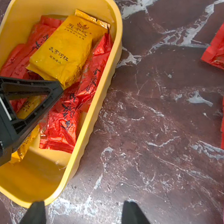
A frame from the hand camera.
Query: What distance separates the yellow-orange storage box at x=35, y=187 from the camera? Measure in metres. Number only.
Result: 0.255
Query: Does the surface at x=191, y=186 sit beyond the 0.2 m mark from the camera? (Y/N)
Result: Y
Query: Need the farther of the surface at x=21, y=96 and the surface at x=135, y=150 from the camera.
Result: surface at x=135, y=150
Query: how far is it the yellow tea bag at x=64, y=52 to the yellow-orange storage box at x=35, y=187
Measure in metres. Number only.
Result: 0.162
